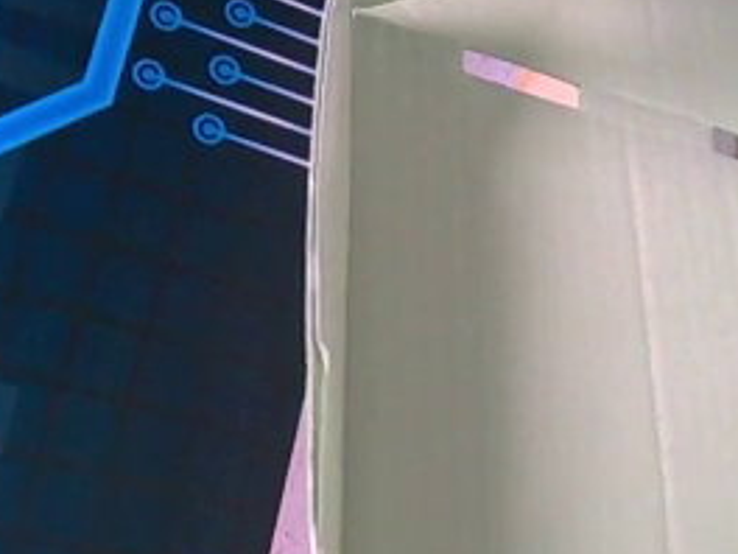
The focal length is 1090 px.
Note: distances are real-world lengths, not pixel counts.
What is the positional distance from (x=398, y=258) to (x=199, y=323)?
430 millimetres

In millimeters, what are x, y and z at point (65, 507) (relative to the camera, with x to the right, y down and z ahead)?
(-147, 111, 514)

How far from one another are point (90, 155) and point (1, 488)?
17.6 cm

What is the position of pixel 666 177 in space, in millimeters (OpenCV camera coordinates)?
(46, -15, 173)

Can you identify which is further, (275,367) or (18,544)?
(275,367)

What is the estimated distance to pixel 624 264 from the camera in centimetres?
16.3

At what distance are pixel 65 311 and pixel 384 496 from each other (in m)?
0.44

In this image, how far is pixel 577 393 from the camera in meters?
0.15

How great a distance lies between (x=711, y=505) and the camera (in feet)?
0.50

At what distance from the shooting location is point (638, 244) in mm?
166

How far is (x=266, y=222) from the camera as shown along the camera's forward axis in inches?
23.31

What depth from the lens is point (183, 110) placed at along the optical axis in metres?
0.59

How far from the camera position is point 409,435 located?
5.20 inches

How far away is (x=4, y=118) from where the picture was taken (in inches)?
21.65

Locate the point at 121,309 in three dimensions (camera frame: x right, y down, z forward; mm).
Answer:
(-126, 17, 549)

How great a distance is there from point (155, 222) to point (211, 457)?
0.413ft

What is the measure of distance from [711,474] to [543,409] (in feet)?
0.10

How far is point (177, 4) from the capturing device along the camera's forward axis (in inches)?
23.76

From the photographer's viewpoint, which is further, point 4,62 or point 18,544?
point 4,62

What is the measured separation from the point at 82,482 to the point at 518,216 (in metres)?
0.41
